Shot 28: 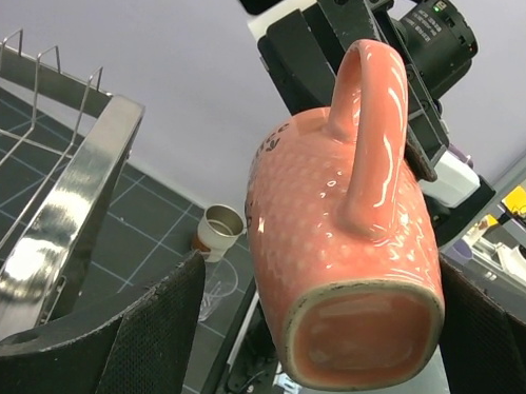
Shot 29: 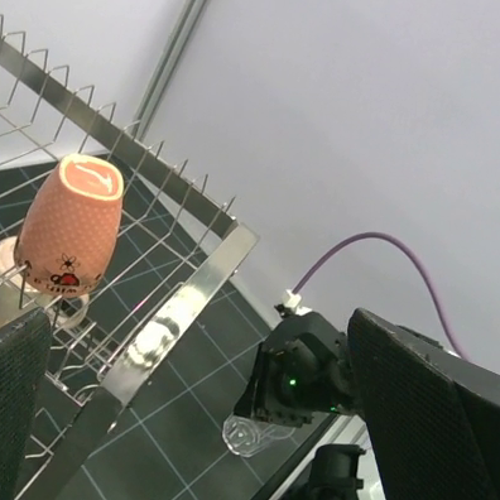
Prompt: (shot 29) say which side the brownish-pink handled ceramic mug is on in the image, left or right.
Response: left

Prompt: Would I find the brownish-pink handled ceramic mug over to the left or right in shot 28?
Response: right

